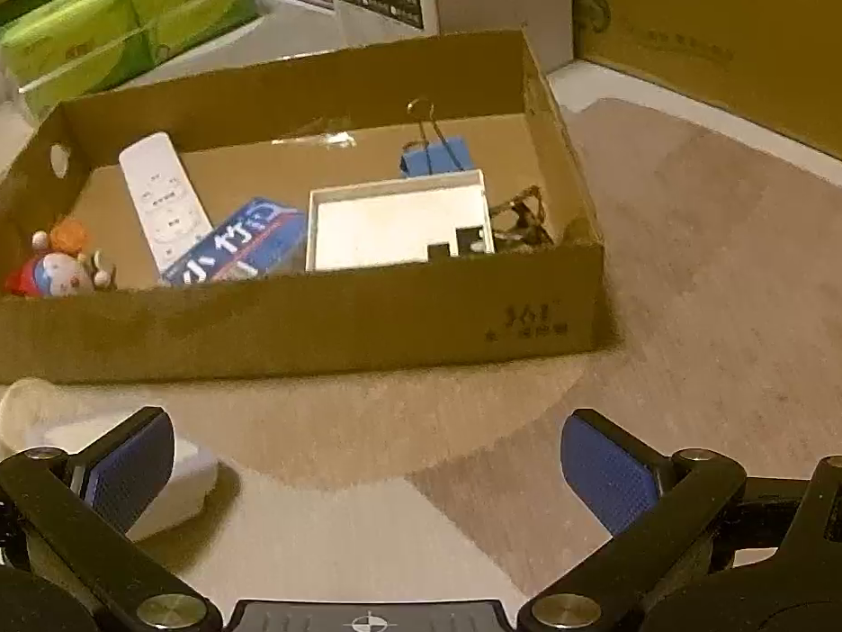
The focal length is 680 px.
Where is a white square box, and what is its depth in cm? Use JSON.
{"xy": [402, 228], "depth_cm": 32.3}
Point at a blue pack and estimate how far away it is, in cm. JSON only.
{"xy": [240, 250], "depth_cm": 33.1}
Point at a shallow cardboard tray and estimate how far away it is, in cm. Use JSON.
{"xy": [281, 327], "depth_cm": 28.3}
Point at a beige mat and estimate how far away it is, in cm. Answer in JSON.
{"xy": [775, 318], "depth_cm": 28.2}
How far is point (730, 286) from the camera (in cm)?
30.3
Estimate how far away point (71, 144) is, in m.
0.458
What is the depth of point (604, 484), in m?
0.107
